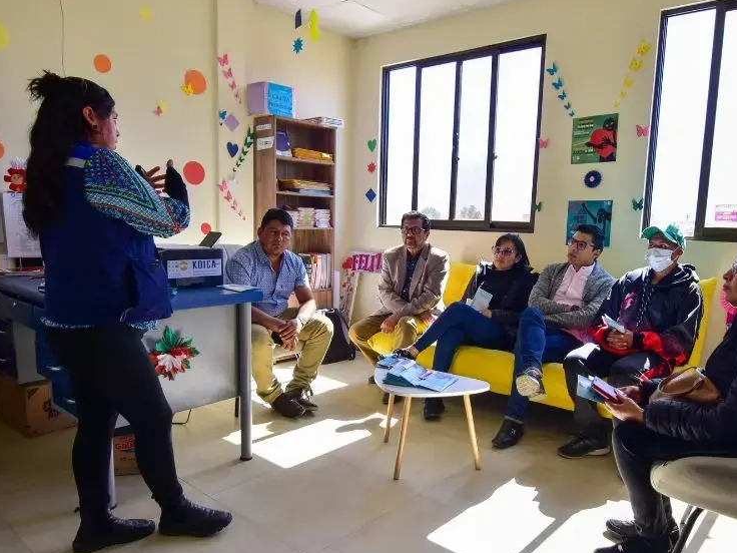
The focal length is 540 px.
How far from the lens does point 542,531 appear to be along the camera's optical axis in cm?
192

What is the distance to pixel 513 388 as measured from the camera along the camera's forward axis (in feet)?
9.20

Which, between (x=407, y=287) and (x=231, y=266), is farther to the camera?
(x=407, y=287)

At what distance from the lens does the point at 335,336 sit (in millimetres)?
4253

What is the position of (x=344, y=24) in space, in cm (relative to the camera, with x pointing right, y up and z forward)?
(-19, 213, 457)

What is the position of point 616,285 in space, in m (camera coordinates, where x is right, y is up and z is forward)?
(1.33, -0.05, 2.82)

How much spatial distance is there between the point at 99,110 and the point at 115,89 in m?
2.21

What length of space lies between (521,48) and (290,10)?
186 cm

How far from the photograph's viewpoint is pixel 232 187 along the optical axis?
4.21 metres

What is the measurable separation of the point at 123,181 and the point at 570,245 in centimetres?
244

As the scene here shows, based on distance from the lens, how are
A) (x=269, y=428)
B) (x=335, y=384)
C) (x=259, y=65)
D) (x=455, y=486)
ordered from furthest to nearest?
(x=259, y=65)
(x=335, y=384)
(x=269, y=428)
(x=455, y=486)

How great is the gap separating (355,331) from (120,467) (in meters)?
1.61

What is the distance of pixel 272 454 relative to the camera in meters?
2.56

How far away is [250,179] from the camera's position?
4.33 meters

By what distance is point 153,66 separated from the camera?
3720mm

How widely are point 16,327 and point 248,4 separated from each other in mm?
2903

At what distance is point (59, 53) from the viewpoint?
330 centimetres

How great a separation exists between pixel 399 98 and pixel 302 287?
7.61ft

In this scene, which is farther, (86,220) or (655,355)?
(655,355)

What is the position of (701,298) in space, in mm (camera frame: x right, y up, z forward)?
(1598, -103, 2488)

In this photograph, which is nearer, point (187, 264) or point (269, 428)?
point (187, 264)

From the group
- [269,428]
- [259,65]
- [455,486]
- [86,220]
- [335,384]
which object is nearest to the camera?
[86,220]

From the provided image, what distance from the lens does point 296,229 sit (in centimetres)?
461
